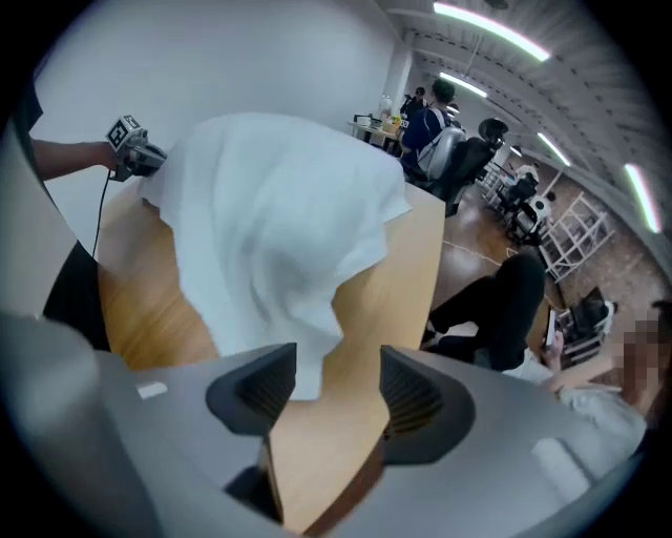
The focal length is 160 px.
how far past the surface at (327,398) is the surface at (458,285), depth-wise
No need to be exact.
48 inches
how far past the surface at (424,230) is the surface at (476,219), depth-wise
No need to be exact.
75 inches
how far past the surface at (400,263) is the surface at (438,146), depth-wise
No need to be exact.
21 inches
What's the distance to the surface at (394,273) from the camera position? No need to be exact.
10 inches
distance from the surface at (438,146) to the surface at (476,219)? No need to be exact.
91 inches
